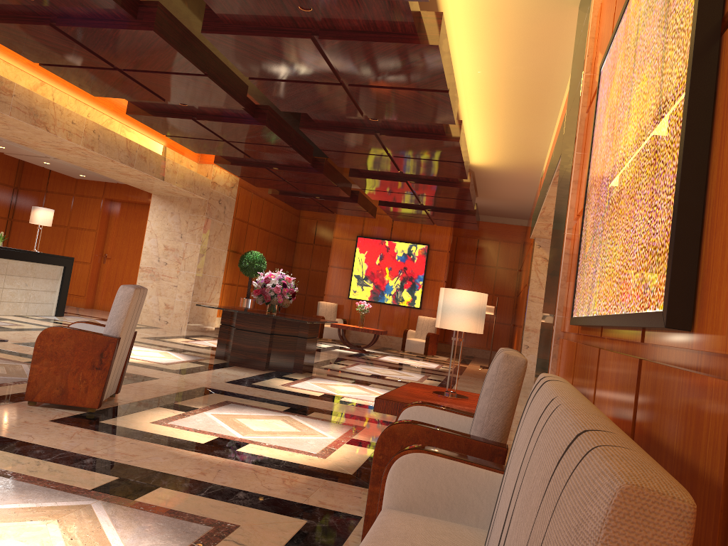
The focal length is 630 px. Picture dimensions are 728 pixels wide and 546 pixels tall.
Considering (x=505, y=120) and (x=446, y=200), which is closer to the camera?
(x=505, y=120)

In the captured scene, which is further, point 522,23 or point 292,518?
point 522,23

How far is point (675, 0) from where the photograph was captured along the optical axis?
1817 millimetres

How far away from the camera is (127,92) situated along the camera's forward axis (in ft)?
26.0

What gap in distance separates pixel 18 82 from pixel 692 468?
913 centimetres

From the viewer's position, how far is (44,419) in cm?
427

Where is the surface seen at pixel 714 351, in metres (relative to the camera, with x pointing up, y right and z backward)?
(-0.21, 0.72, -1.29)

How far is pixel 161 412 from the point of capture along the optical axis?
499cm

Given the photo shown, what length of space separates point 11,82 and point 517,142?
7621mm

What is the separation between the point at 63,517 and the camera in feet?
8.81

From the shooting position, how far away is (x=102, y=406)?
4912mm

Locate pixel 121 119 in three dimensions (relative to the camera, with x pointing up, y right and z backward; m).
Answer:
(2.14, -4.04, -10.53)

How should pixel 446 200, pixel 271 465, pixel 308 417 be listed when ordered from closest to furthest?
pixel 271 465, pixel 308 417, pixel 446 200

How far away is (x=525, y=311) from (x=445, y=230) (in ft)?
17.6

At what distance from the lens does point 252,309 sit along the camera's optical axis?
9.56m

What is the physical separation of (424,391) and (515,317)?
12.8 meters

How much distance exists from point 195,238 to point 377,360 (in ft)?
14.9

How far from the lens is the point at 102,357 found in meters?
4.64

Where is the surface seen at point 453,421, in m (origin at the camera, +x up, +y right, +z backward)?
(-0.92, 0.47, -3.31)

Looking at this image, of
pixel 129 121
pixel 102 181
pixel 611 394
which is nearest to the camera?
pixel 611 394

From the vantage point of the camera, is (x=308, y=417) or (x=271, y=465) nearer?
(x=271, y=465)

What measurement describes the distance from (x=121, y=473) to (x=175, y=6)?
18.6 ft

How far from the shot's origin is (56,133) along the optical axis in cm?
861
